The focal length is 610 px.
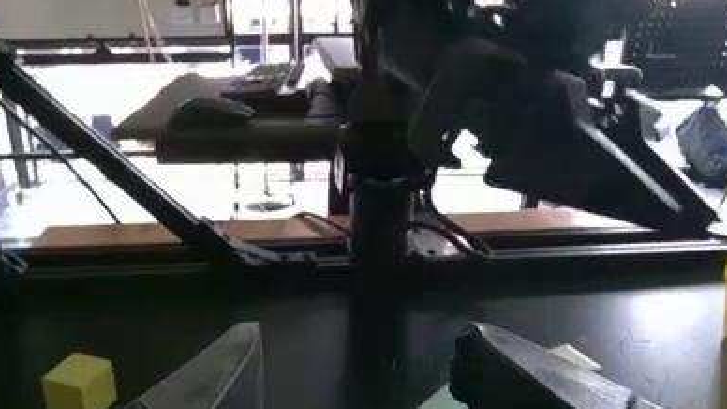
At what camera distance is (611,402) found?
0.243 feet

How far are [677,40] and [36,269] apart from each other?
2.17 metres

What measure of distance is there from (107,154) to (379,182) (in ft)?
0.74

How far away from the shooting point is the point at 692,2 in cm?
211.4

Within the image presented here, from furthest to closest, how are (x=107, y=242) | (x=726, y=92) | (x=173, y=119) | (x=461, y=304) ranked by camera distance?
1. (x=726, y=92)
2. (x=173, y=119)
3. (x=107, y=242)
4. (x=461, y=304)

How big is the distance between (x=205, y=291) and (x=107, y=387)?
0.17 metres

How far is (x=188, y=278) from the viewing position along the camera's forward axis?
525mm

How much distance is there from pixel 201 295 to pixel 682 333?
1.290 feet

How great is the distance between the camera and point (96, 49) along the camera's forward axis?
2.68 m

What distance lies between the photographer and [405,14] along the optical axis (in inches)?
13.94

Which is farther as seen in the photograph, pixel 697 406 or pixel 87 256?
pixel 87 256

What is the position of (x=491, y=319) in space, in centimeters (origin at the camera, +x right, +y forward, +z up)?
(10.2, 49.6, -9.4)

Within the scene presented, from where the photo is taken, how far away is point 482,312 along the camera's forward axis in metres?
0.51

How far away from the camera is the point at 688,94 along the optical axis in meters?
2.18

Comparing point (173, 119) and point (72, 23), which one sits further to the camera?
point (72, 23)

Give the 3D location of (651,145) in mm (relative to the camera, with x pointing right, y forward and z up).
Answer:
(144, 322, 29)

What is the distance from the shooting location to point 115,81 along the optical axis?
2.76 m

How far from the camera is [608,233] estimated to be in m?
0.64

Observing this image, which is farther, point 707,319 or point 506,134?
point 707,319

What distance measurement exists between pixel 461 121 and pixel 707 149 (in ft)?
12.38

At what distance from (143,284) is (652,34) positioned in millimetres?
2045

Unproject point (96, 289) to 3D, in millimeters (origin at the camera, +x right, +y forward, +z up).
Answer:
(-235, 512, -75)

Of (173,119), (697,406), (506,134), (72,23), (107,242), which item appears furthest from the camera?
(72,23)
